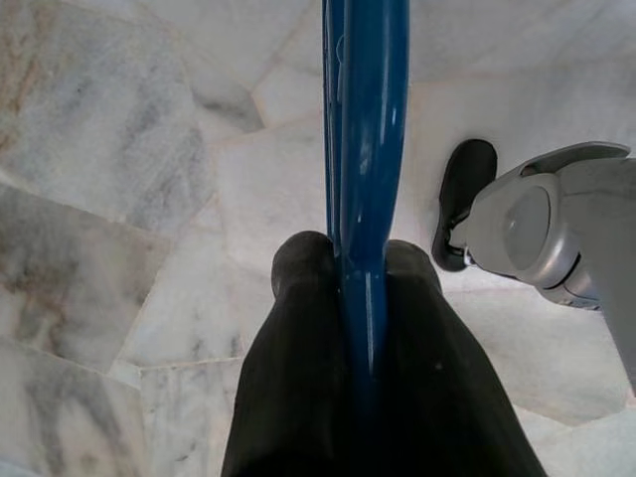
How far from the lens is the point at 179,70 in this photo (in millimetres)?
608

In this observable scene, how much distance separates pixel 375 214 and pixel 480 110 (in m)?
0.577

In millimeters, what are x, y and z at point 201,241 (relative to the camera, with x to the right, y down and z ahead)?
(-205, 2, 676)

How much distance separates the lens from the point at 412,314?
0.213ft

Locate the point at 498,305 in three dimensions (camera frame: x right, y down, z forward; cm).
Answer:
(27.5, 10.1, 62.8)

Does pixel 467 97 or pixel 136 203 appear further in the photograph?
pixel 136 203

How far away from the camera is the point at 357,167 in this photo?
0.200 ft

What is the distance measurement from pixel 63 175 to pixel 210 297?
12.85 inches

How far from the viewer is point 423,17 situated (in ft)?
1.797

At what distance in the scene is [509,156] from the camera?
0.577 metres

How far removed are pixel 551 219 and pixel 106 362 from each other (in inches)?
31.23

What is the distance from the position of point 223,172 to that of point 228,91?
0.123 m

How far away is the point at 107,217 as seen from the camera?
2.254 feet

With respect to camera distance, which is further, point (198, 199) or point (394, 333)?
point (198, 199)

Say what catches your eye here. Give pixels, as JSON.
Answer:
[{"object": "blue hanger", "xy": [367, 119]}]

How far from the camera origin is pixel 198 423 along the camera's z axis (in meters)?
0.772

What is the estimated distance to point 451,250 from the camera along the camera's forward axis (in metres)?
0.590

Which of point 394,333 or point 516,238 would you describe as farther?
point 516,238
